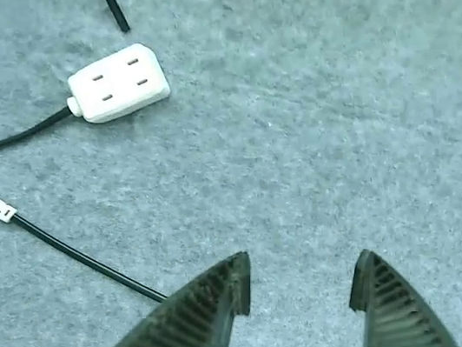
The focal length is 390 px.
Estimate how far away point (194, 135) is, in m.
0.246
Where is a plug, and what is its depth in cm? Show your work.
Pixel: (125, 82)
Opposite edges: (68, 107), (160, 66)
Span in pixels = √((160 - 68)² + (107 - 66)²) = 101 px
Actual span ≈ 5.9 cm
Depth = focal length × actual span / span in pixels = 390 × 5.9 / 101 = 22.8 cm
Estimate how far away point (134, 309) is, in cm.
26.2
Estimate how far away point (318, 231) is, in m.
0.262
